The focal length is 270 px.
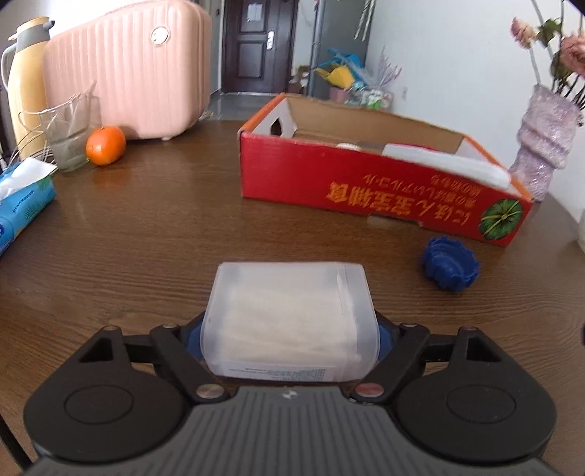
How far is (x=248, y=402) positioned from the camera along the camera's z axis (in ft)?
0.178

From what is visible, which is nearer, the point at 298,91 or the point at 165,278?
the point at 165,278

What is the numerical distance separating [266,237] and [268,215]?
3.2 centimetres

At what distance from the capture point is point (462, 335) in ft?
0.272

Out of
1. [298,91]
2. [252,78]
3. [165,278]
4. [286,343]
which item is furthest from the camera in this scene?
[252,78]

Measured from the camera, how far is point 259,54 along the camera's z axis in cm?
362.7

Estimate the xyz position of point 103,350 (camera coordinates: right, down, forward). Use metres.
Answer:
(-0.067, 0.038, 0.076)

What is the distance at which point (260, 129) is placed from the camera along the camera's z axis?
272 mm

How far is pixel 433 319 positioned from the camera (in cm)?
17.9

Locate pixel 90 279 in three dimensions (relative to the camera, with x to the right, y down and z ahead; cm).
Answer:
(-16.1, 2.8, 17.5)

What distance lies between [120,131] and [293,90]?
399.4 centimetres

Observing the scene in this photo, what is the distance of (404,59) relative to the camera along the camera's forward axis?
1442 millimetres

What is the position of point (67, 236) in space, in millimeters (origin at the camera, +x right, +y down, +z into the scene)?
(-224, -7, 207)

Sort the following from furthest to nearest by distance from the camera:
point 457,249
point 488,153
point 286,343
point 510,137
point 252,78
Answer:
1. point 252,78
2. point 510,137
3. point 488,153
4. point 457,249
5. point 286,343

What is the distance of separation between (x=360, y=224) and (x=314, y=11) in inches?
181.46

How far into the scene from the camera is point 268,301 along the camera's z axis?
0.130 metres

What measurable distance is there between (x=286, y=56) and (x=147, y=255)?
15.040 feet

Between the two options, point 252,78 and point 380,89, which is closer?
point 380,89

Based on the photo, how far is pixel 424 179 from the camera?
225mm

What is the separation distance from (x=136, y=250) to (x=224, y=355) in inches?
5.82

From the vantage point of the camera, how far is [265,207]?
26.5 cm

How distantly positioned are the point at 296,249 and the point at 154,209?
148mm
